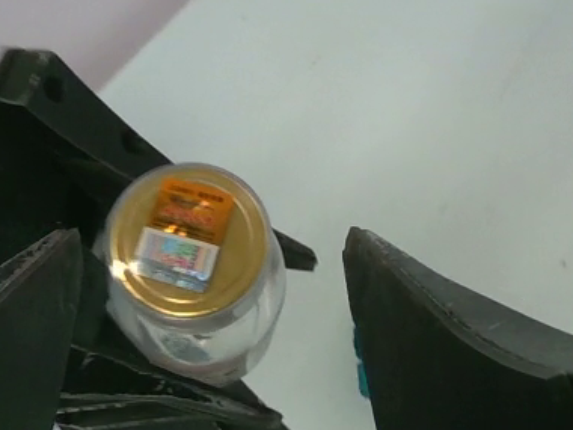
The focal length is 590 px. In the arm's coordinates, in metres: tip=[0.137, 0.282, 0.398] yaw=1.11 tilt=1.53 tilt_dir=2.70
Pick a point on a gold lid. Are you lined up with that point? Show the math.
Gold lid: pixel (242, 255)
Going straight down, the gripper lands at: (211, 243)
Error right in the picture ≈ 0.008 m
Error up in the picture ≈ -0.006 m
Picture right, in the arm's axes = (cos(yaw), sin(yaw)) = (cos(1.11), sin(1.11)) = (0.445, 0.896)
Picture up, in the arm's axes = (-sin(yaw), cos(yaw)) = (-0.896, 0.445)
Move = error right * picture right + error up * picture up = 0.008 * (0.445, 0.896) + (-0.006) * (-0.896, 0.445) = (0.009, 0.004) m
Target = tip + move = (0.137, 0.282) + (0.009, 0.004) = (0.146, 0.286) m
Distance to move = sqrt(0.009^2 + 0.004^2) = 0.010 m
Lined up (within 0.02 m)? 0.010 < 0.02, so yes
